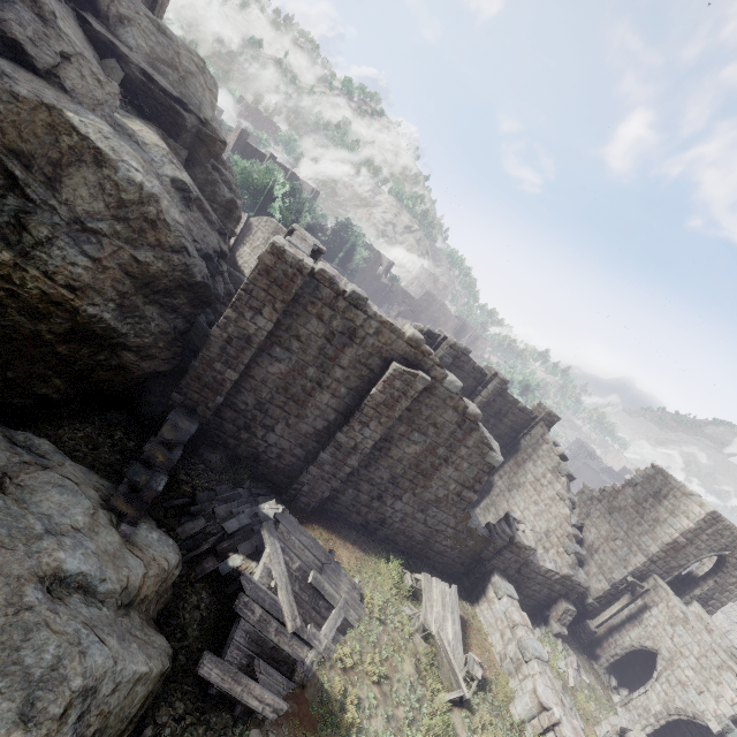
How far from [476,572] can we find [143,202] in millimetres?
18173

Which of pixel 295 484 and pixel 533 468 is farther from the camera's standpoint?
pixel 533 468

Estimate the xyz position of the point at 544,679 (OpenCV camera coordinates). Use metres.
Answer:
(5.78, 10.26, 12.13)

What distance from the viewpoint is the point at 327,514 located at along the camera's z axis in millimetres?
14359

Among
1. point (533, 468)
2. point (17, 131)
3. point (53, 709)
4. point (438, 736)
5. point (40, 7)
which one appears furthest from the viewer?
point (533, 468)

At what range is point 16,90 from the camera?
753 cm

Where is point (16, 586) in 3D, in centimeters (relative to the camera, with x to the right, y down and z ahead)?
(-496, 308, 520)

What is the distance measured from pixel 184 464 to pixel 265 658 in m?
6.10

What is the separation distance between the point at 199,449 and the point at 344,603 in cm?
670

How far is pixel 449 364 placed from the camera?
22781 mm

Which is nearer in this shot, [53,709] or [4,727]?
[4,727]

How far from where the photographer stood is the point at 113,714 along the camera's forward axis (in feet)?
17.4

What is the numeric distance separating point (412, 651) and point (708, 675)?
14.9 meters

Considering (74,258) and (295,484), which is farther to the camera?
(295,484)

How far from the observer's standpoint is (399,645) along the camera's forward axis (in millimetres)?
11305

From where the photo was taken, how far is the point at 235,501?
10.9m

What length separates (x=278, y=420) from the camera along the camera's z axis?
12.5m

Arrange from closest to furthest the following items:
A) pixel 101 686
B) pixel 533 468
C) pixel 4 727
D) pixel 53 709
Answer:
pixel 4 727
pixel 53 709
pixel 101 686
pixel 533 468

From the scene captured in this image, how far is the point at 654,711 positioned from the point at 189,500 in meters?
22.5

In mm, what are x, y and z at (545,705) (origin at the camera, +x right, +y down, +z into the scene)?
(5475, 10433, 11414)

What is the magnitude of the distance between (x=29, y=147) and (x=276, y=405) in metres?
8.51

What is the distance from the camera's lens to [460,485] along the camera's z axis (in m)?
14.5

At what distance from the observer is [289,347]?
11477 millimetres
